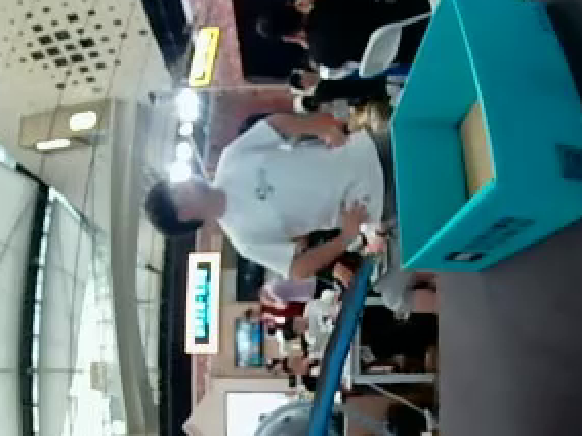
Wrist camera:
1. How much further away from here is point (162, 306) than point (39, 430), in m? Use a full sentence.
From the camera, point (162, 306) is more distant than point (39, 430) by 2.44 meters.
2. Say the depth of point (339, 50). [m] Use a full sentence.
The range from the camera to point (339, 50) is 1.99 meters.
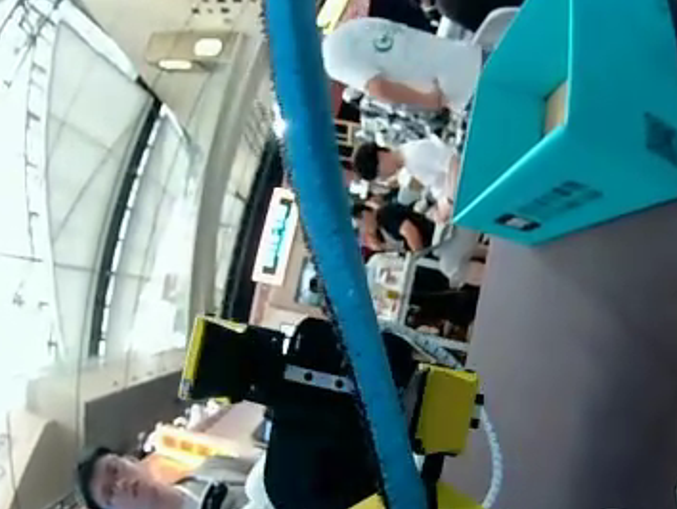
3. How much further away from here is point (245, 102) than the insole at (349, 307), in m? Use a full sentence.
From the camera, point (245, 102) is more distant than the insole at (349, 307) by 6.15 meters.
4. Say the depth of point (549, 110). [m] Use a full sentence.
The range from the camera to point (549, 110) is 0.62 meters.
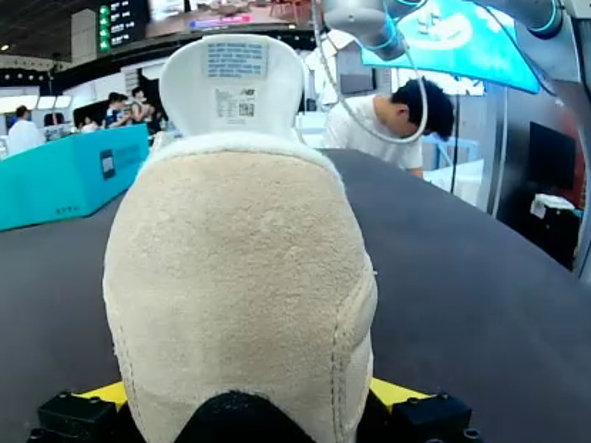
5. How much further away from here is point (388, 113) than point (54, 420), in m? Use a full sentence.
From the camera, point (388, 113) is more distant than point (54, 420) by 1.03 meters.
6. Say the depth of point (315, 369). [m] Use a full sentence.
The range from the camera to point (315, 369) is 0.06 meters.
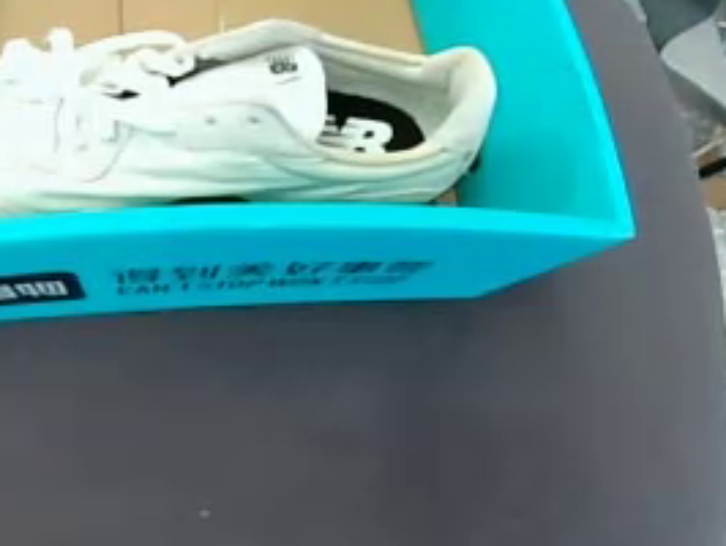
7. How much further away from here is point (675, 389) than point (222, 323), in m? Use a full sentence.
From the camera, point (675, 389) is more distant than point (222, 323) by 0.12 meters.
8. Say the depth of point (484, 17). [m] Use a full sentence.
The range from the camera to point (484, 17) is 0.33 meters.
